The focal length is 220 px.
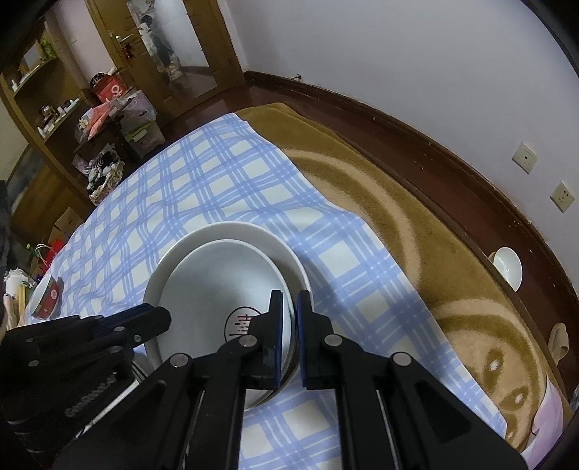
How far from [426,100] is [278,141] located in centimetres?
74.7

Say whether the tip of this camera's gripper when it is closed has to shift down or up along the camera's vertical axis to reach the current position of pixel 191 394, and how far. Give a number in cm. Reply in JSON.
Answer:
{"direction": "down", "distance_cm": 1.7}

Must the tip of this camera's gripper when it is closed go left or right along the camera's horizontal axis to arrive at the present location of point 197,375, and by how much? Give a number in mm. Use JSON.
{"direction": "left", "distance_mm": 34}

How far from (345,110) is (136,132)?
1.322 metres

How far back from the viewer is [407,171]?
30.95 inches

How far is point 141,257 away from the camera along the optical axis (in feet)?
0.794

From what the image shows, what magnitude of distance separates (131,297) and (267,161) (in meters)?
0.248

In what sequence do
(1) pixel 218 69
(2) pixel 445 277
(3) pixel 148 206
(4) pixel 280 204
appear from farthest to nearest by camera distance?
(1) pixel 218 69 > (3) pixel 148 206 > (4) pixel 280 204 > (2) pixel 445 277

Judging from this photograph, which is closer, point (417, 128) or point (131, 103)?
point (417, 128)

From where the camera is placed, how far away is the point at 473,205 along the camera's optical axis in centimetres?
63.9

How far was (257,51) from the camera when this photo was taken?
4.125ft

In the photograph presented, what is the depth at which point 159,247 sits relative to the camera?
0.242 m

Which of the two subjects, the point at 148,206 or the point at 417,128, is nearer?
the point at 148,206

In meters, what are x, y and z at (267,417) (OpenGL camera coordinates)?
(-0.017, -0.141, -0.136)

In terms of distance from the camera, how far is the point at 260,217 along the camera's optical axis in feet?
0.717

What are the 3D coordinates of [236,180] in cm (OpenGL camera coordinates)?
(-6.7, 7.6, -27.4)

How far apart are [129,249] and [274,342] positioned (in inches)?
11.01

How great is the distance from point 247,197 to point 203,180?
3.24 inches

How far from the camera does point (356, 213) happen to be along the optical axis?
0.747ft

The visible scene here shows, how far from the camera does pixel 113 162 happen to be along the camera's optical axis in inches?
40.20

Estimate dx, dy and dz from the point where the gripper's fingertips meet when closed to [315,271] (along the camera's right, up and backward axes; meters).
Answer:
(0.022, 0.009, -0.065)

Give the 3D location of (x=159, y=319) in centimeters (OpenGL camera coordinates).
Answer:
(-9.0, -5.5, -13.0)

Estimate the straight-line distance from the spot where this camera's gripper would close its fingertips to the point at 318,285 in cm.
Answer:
6.3

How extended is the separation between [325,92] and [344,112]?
0.176m

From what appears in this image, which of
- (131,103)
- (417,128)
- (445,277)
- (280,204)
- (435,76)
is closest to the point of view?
(445,277)

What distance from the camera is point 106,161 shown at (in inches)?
38.60
